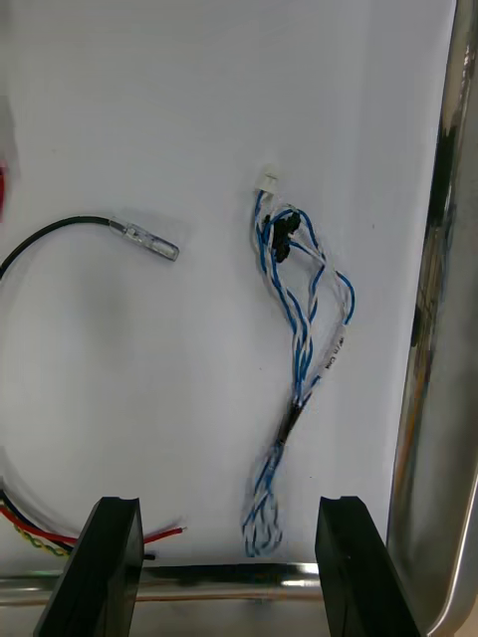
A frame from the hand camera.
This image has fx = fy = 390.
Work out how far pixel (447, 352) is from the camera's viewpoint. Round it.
5 inches.
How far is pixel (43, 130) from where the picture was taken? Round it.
4 inches.
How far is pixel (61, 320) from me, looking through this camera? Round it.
5 inches.
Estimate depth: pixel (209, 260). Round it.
5 inches.
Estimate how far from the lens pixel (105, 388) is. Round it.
6 inches.
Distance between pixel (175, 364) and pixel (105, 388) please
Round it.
1 inch.
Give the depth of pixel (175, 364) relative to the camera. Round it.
5 inches.
